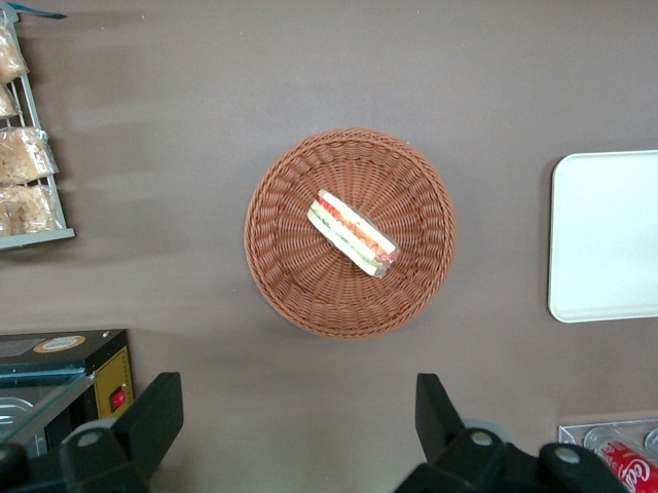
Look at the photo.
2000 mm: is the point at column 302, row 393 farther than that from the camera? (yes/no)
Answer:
No
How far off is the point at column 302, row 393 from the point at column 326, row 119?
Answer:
Straight line: 430 mm.
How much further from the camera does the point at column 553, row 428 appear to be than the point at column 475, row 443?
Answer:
Roughly 573 mm farther from the camera.
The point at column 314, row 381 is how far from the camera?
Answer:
Approximately 643 mm.
